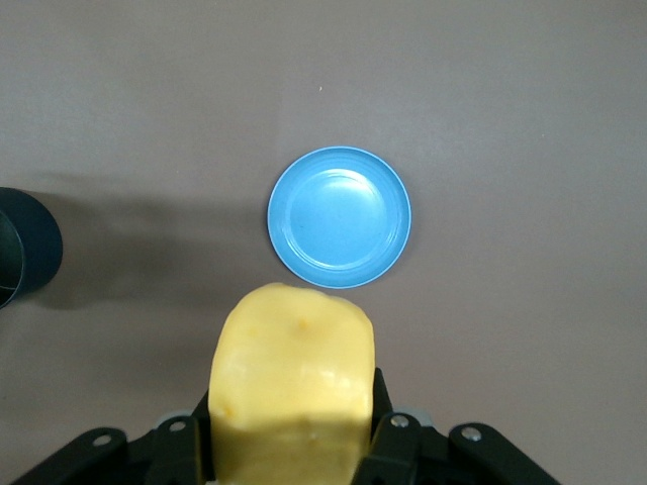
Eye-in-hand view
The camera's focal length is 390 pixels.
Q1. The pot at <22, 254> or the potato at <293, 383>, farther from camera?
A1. the pot

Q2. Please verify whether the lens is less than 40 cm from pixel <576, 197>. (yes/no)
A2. no

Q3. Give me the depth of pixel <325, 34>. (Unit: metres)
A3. 0.518 m

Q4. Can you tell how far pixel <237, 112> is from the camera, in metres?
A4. 0.536 m

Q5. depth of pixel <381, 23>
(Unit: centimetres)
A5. 51.4 cm

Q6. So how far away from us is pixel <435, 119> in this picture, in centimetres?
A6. 53.6 cm

